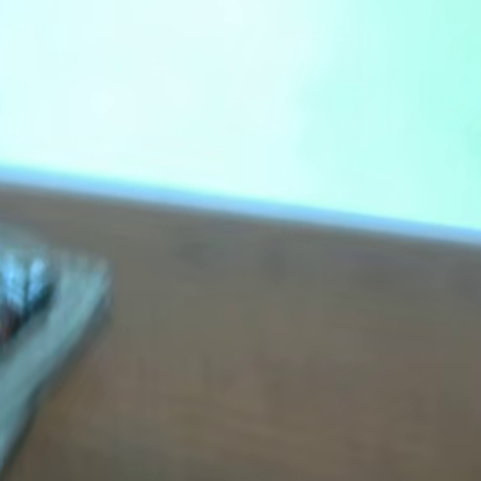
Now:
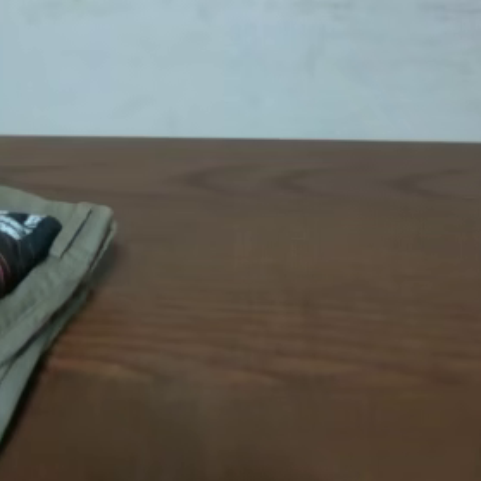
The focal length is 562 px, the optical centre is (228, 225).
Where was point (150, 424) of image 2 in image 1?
[126, 476]
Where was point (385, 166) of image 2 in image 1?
[364, 246]
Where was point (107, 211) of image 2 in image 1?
[107, 268]
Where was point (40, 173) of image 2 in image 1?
[42, 216]
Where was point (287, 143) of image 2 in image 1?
[276, 213]
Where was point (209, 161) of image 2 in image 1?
[202, 222]
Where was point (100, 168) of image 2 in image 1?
[100, 217]
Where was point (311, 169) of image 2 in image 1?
[296, 241]
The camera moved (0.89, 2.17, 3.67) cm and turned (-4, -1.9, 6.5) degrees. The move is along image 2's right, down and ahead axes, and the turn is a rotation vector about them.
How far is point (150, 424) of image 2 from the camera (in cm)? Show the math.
Match in image 1: (126, 476)
Lens distortion: small
With the camera's turn undone = (126, 476) rotated by (4, 1.9, -6.5) degrees = (174, 438)
Parallax in x = 174 − 150 = 24 px
Pixels from centre = 174 − 228 = -54 px
Depth = (focal length × move right − pixels from centre × move ahead) ÷ parallax = (562 × 0.89 − (-54) × 3.67) ÷ 24 = (500.18 − (-198.18)) ÷ 24 = 698.36 ÷ 24 = 29.1 cm
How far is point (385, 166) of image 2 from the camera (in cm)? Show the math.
Match in image 1: (364, 246)
Lens distortion: small
With the camera's turn undone = (364, 246) rotated by (4, 1.9, -6.5) degrees = (383, 190)
Parallax in y = 190 − 166 = 24 px
Pixels from centre = 190 − 225 = -35 px
Depth = (focal length × move down − pixels from centre × move ahead) ÷ parallax = (562 × 2.17 − (-35) × 3.67) ÷ 24 = (1219.54 − (-128.45)) ÷ 24 = 1347.99 ÷ 24 = 56.2 cm
